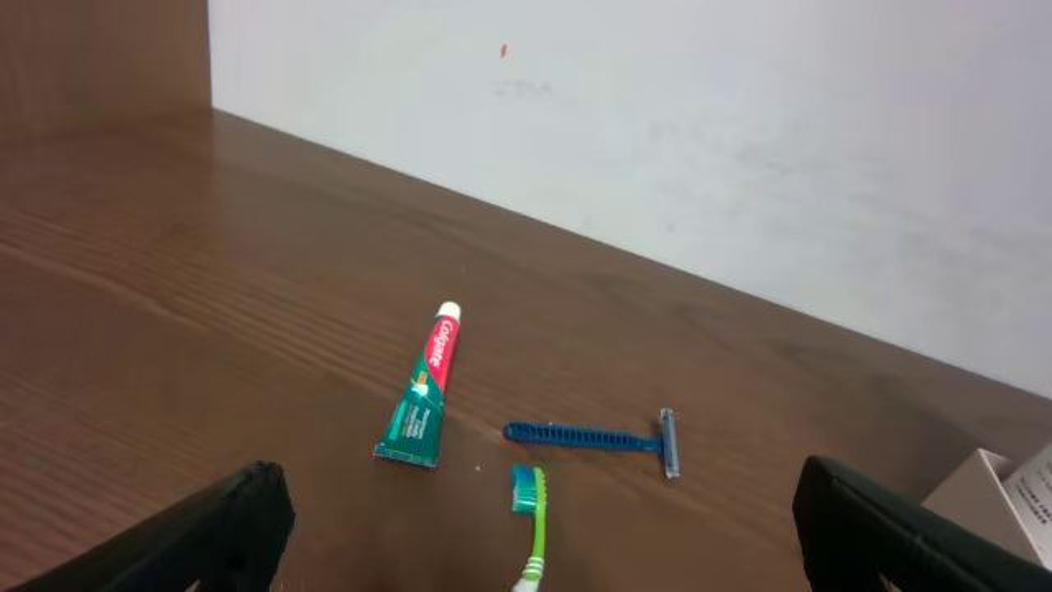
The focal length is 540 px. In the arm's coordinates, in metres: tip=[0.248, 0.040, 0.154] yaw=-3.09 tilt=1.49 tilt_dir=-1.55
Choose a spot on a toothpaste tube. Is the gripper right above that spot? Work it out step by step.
Toothpaste tube: at (406, 444)
Going straight down, the gripper lands: below the picture
Gap right in the picture ≈ -0.025 m
Gap up in the picture ≈ 0.147 m
Picture right, in the arm's axes = (cos(yaw), sin(yaw)) = (cos(-3.09), sin(-3.09)) = (-0.999, -0.052)
Picture up, in the arm's axes = (-sin(yaw), cos(yaw)) = (0.052, -0.999)
Move = gap right · picture right + gap up · picture up = -0.025 · (-0.999, -0.052) + 0.147 · (0.052, -0.999) = (0.033, -0.146) m
New position = tip + move = (0.248, 0.040) + (0.033, -0.146) = (0.281, -0.106) m
Length of the move = √(0.033² + (-0.146)²) = 0.150 m
Lined up (within 0.02 m)? 0.150 ≥ 0.02, so no
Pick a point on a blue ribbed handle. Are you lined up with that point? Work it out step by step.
Blue ribbed handle: at (523, 433)
Going straight down, the gripper lands: below the picture
Gap right in the picture ≈ 0.042 m
Gap up in the picture ≈ 0.176 m
Picture right, in the arm's axes = (cos(yaw), sin(yaw)) = (cos(-3.09), sin(-3.09)) = (-0.999, -0.052)
Picture up, in the arm's axes = (-sin(yaw), cos(yaw)) = (0.052, -0.999)
Move = gap right · picture right + gap up · picture up = 0.042 · (-0.999, -0.052) + 0.176 · (0.052, -0.999) = (-0.033, -0.178) m
New position = tip + move = (0.248, 0.040) + (-0.033, -0.178) = (0.215, -0.138) m
Length of the move = √((-0.033)² + (-0.178)²) = 0.181 m
Lined up (within 0.02 m)? 0.181 ≥ 0.02, so no
